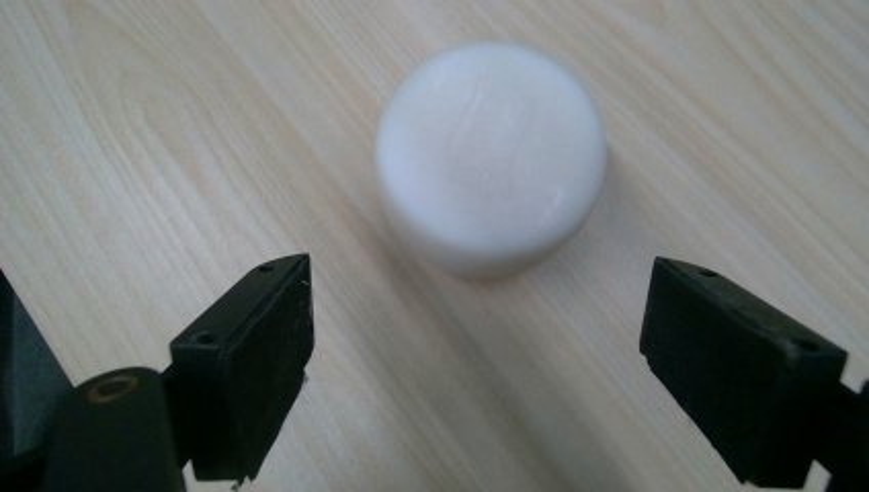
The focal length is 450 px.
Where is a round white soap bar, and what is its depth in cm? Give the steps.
Pixel: (492, 140)
Endpoints: (491, 44), (491, 275)
Size in pixels = 275 − 44 = 231 px
Real size ≈ 6.5 cm
Distance = focal length × real size ÷ size in pixels = 450 × 6.5 ÷ 231 = 12.7 cm
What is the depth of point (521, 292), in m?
0.14
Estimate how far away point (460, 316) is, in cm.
14.4
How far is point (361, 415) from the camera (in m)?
0.14
